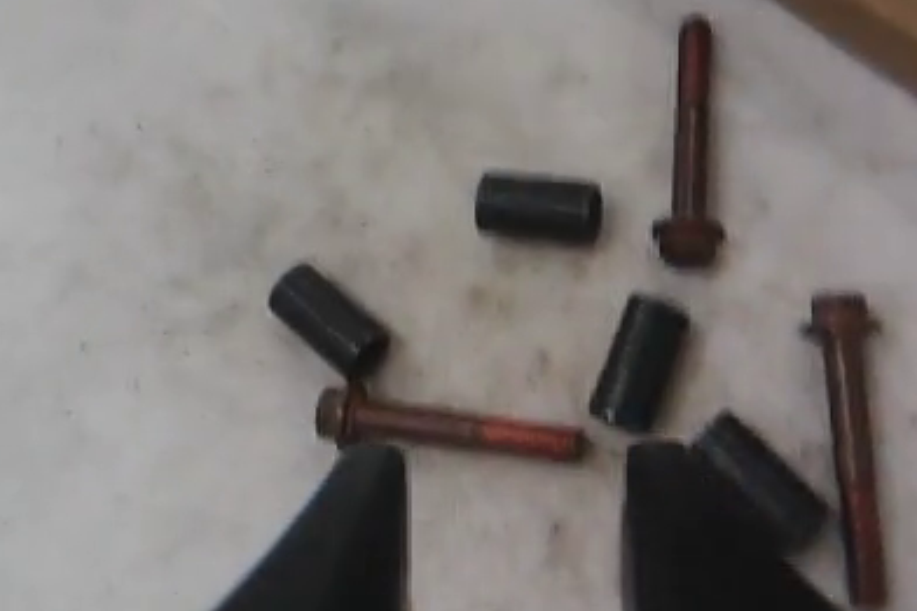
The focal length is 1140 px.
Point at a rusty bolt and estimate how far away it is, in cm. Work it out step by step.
Position in the image: (352, 420)
Endpoints: (316, 414), (580, 432)
Size in the image = sqrt((580 - 316)^2 + (432 - 414)^2) = 265 px
Physical size: about 7.4 cm
Distance from the camera = focal length * physical size / size in the image = 1140 * 7.4 / 265 = 31.8 cm
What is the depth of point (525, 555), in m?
0.303
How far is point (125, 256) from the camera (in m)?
0.363
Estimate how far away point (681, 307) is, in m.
0.312
